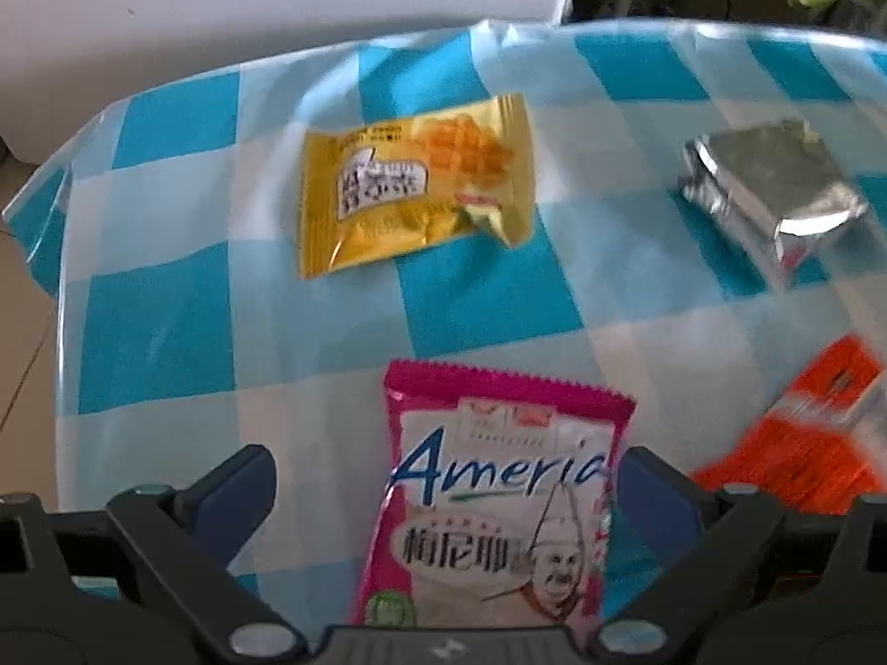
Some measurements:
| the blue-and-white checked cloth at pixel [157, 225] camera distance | 8.5 in |
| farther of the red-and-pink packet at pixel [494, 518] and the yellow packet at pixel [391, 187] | the yellow packet |
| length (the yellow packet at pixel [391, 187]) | 3.3 in |
